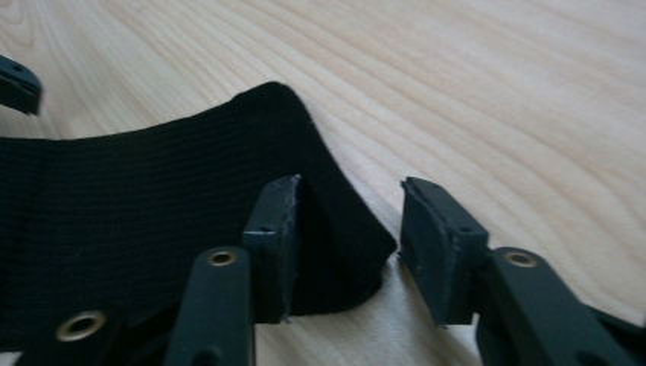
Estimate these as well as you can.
Between the spot at column 419, row 87 and the spot at column 399, row 307, the lens is nearest to the spot at column 399, row 307.
From the viewpoint of this photo, the spot at column 215, row 220 is 10.8 cm away.
The depth of the spot at column 247, row 26 is 19.5 cm.
Checking the spot at column 537, row 154 against the spot at column 407, row 38, the one with less depth is the spot at column 537, row 154.
